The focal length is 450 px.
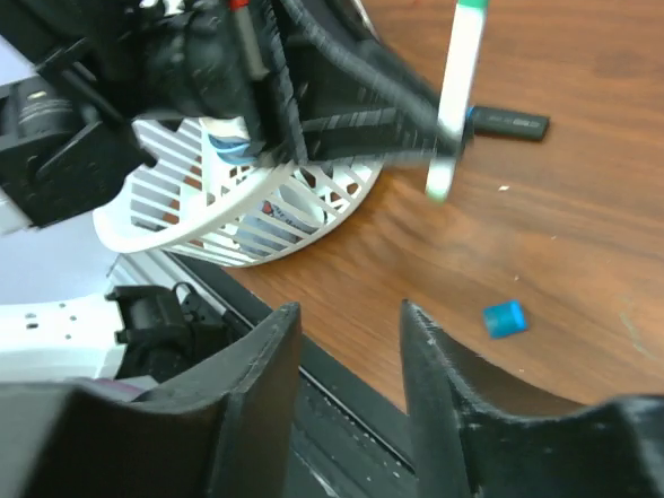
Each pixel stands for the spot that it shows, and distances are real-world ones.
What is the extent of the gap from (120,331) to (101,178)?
0.188m

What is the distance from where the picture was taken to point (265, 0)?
188 mm

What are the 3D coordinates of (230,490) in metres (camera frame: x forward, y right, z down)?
(0.066, -0.015, 0.036)

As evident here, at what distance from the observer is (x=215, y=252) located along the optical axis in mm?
484

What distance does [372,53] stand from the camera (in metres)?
0.212

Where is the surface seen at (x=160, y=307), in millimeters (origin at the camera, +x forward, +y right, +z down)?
(441, -168, 58)

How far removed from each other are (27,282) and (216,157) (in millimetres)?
321

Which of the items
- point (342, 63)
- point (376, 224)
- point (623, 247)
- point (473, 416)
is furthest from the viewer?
point (376, 224)

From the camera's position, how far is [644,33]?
1.254 ft

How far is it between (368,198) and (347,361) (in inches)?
7.00

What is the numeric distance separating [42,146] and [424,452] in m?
0.247

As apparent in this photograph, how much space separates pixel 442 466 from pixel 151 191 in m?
0.529

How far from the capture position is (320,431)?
0.437 metres

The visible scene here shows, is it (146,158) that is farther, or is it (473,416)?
(146,158)

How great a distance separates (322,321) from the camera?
0.478 m

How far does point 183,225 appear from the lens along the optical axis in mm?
391

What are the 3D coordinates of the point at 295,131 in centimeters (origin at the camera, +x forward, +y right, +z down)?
(22.2, -1.8, -5.8)

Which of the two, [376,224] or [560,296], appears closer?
[560,296]

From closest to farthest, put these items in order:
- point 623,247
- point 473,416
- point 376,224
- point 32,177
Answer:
point 473,416 < point 32,177 < point 623,247 < point 376,224

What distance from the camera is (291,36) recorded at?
199 millimetres

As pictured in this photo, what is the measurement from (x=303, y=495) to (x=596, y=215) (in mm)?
368

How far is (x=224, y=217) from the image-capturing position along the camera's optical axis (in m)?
0.384
